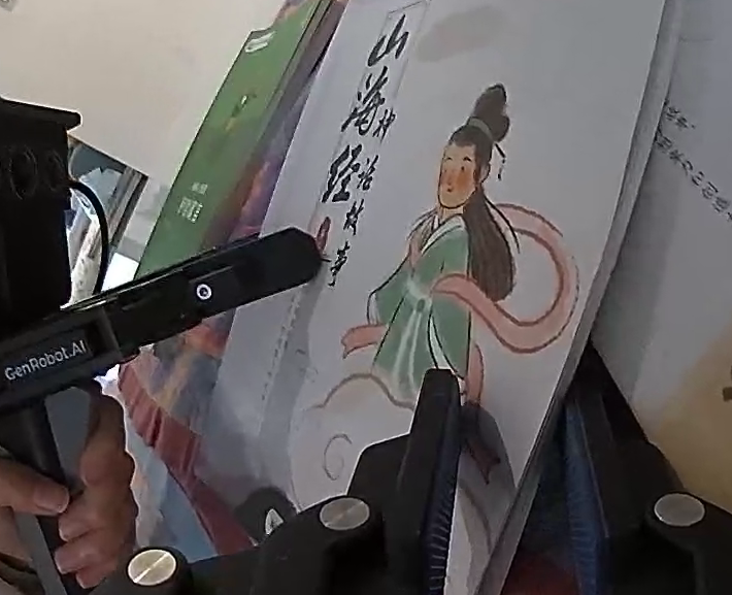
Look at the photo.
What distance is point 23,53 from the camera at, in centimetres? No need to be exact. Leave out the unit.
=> 142
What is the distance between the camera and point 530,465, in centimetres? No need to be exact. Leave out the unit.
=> 11
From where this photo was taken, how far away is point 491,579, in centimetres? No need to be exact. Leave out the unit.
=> 11
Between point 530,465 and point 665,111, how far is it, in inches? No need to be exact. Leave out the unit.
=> 3
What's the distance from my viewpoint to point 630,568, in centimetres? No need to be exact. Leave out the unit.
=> 7
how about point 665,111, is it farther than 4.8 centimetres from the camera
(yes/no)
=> yes
